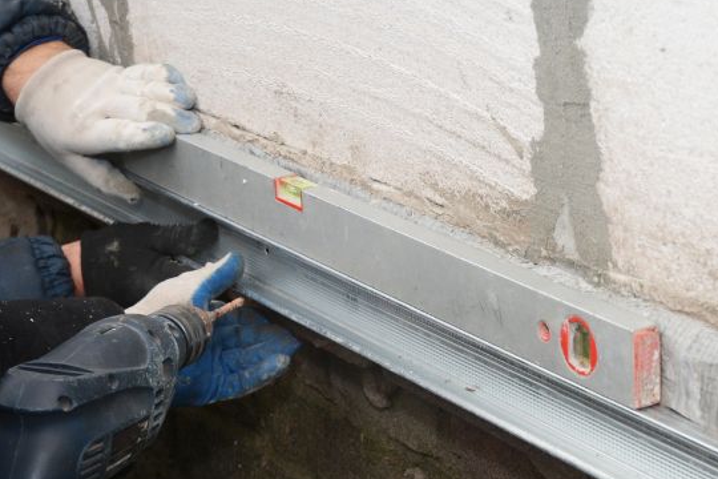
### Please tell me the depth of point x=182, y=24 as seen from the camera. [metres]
The depth is 1.627 metres.

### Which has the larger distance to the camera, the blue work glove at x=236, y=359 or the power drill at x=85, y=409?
Probably the blue work glove.

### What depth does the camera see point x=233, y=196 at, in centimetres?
Depth: 157.9 centimetres.

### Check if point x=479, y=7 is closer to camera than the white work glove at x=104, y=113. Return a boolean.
true

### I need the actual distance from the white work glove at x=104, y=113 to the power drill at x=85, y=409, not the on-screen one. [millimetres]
Straight line: 375 millimetres.

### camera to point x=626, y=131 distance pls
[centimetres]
The camera is 125.0 centimetres from point x=626, y=131.

